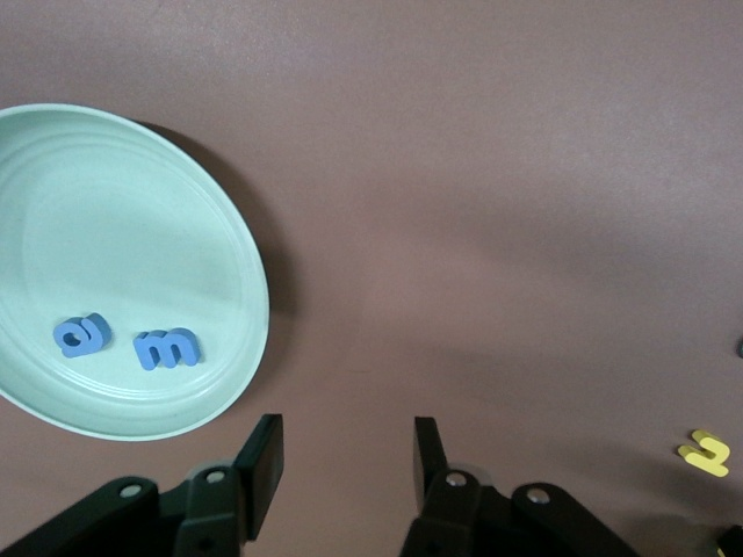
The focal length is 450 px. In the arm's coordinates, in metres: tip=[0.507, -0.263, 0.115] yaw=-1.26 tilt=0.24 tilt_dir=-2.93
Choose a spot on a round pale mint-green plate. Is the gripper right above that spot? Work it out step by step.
Round pale mint-green plate: pixel (120, 231)
Where the gripper would land: (362, 320)
Gap right in the picture ≈ -0.139 m
Gap up in the picture ≈ 0.060 m
Picture right, in the arm's axes = (cos(yaw), sin(yaw)) = (cos(-1.26), sin(-1.26)) = (0.306, -0.952)
Picture up, in the arm's axes = (-sin(yaw), cos(yaw)) = (0.952, 0.306)
Move = gap right · picture right + gap up · picture up = -0.139 · (0.306, -0.952) + 0.060 · (0.952, 0.306) = (0.015, 0.151) m
New position = tip + move = (0.507, -0.263) + (0.015, 0.151) = (0.522, -0.112) m
Length of the move = √(0.015² + 0.151²) = 0.152 m
Lined up (within 0.02 m)? 0.152 ≥ 0.02, so no
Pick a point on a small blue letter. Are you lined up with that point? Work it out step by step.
Small blue letter: pixel (177, 345)
Where the gripper would land: (362, 320)
Gap right in the picture ≈ -0.114 m
Gap up in the picture ≈ -0.011 m
Picture right, in the arm's axes = (cos(yaw), sin(yaw)) = (cos(-1.26), sin(-1.26)) = (0.306, -0.952)
Picture up, in the arm's axes = (-sin(yaw), cos(yaw)) = (0.952, 0.306)
Move = gap right · picture right + gap up · picture up = -0.114 · (0.306, -0.952) + (-0.011) · (0.952, 0.306) = (-0.045, 0.105) m
New position = tip + move = (0.507, -0.263) + (-0.045, 0.105) = (0.462, -0.158) m
Length of the move = √((-0.045)² + 0.105²) = 0.114 m
Lined up (within 0.02 m)? 0.114 ≥ 0.02, so no
